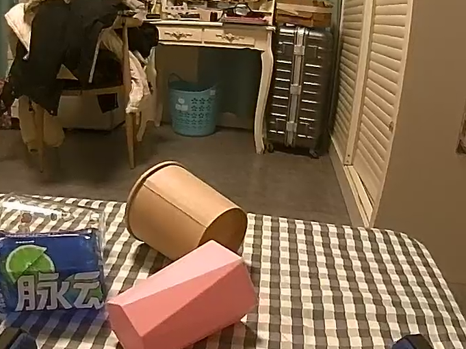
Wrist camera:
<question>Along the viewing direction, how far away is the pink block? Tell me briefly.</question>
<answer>0.284 m or so.</answer>
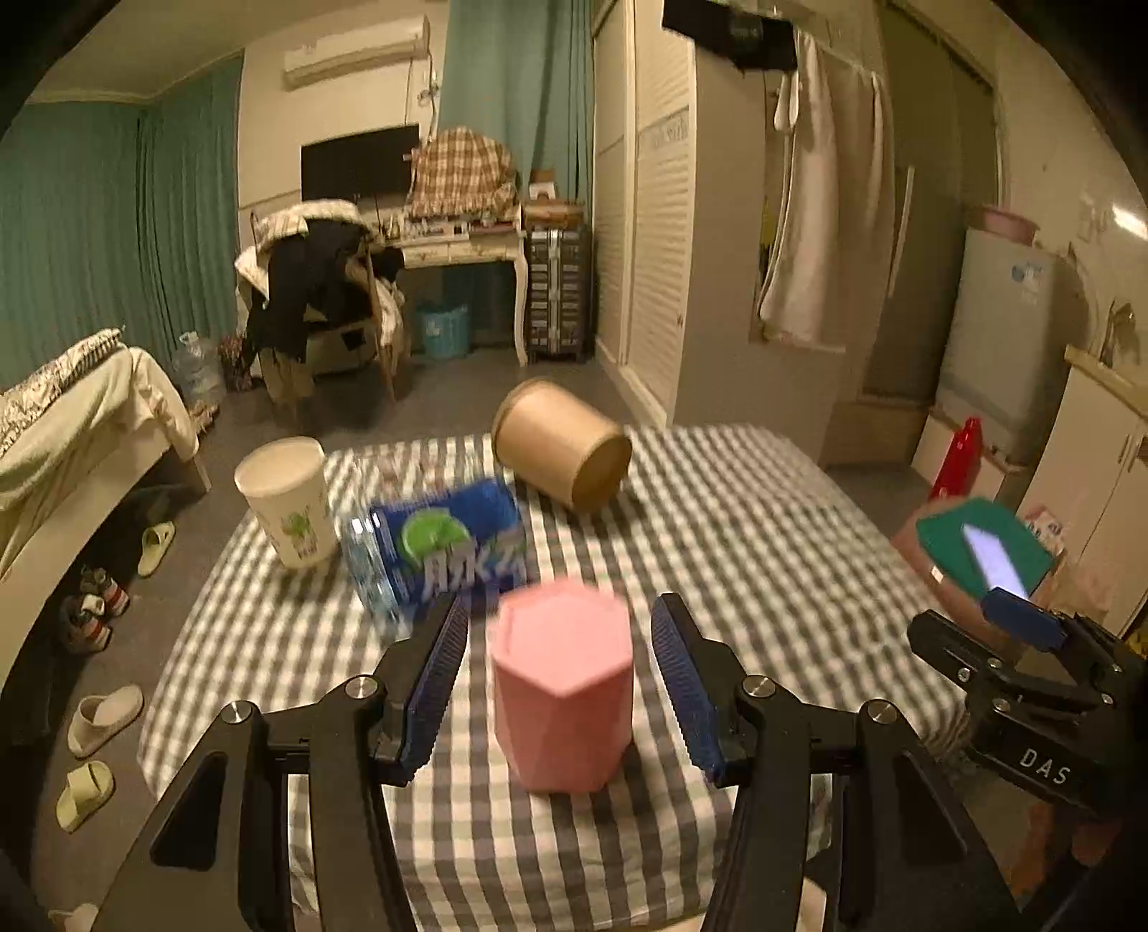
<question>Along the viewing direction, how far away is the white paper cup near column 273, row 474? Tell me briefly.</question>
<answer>0.281 m or so.</answer>
